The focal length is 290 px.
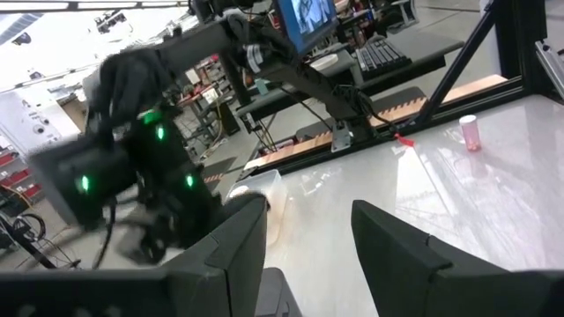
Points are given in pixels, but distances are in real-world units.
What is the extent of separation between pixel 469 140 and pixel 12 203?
381.1cm

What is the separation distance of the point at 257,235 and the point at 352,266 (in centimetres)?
37.4

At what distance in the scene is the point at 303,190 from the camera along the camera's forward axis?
0.658 metres

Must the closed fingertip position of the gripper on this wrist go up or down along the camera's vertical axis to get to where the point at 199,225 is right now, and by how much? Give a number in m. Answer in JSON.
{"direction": "down", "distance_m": 0.051}

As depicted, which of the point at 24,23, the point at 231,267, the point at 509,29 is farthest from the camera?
the point at 24,23

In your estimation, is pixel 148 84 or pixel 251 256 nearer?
pixel 251 256

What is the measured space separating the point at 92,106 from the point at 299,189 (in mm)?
469

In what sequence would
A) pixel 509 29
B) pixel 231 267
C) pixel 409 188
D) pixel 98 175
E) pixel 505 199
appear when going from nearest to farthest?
1. pixel 231 267
2. pixel 98 175
3. pixel 505 199
4. pixel 409 188
5. pixel 509 29

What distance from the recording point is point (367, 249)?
91 millimetres

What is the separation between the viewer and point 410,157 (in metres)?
0.579

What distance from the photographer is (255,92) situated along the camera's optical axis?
112.0 cm

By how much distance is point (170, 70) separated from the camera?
0.309 meters

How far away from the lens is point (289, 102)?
1.026 m

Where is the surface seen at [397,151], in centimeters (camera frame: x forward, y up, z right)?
(61.9, 2.0, 24.6)

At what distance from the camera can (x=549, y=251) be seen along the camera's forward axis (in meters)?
0.317

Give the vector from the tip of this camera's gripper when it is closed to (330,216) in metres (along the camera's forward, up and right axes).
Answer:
(0.428, -0.084, 0.076)

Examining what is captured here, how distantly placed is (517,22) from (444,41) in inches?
16.36

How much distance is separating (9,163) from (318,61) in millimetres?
4538

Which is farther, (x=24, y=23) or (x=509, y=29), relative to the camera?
(x=24, y=23)

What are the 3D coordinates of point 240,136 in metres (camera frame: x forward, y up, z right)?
(4.452, 0.392, -0.690)

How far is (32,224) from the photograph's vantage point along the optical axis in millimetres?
2973

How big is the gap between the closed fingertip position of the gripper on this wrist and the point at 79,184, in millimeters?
227

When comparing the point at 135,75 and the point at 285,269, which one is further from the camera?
the point at 285,269

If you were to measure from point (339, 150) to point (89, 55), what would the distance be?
4786mm

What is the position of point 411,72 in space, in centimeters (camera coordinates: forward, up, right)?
(90.5, 28.3, 40.6)

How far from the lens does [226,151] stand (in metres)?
4.103

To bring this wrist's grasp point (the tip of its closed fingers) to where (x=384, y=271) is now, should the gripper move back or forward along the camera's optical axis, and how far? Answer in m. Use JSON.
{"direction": "back", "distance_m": 0.030}
